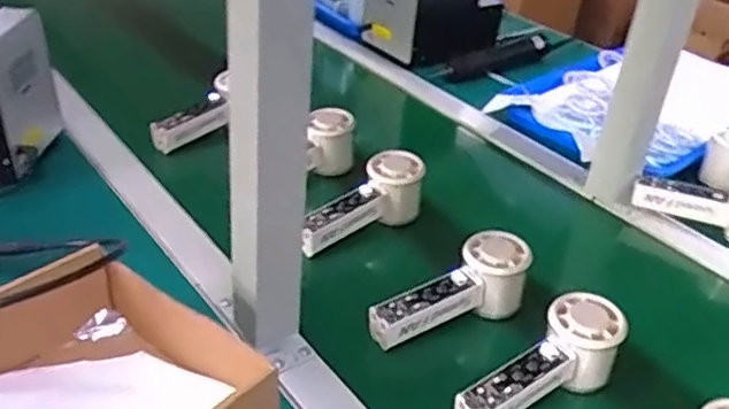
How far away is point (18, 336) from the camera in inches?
20.22

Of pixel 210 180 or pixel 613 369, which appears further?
pixel 210 180

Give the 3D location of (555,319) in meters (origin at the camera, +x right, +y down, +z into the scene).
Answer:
(0.146, 0.088, 0.560)

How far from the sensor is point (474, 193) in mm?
1211

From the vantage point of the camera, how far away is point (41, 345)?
0.550 m

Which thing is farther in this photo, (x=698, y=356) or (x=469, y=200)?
(x=469, y=200)

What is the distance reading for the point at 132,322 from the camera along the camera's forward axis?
55.8cm

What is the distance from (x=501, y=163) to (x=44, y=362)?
63.4cm

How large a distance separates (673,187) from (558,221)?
0.158 m

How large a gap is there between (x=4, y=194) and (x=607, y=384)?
0.580 meters

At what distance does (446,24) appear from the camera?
3.498 feet

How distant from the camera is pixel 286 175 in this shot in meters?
0.490

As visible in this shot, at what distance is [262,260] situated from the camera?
0.529m

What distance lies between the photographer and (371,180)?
718 millimetres

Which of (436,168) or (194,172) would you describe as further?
(436,168)

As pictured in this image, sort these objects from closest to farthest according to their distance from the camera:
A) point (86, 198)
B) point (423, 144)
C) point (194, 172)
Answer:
point (86, 198)
point (194, 172)
point (423, 144)

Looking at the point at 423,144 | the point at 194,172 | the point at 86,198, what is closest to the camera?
the point at 86,198

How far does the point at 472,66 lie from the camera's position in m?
1.069

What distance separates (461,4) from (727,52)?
1768mm

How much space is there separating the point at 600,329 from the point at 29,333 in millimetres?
414

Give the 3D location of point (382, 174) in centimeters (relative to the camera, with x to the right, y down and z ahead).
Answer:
(1.7, -3.0, 72.0)

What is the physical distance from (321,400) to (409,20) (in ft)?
2.118

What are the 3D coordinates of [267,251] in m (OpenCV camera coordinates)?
(-0.069, 0.033, 0.523)
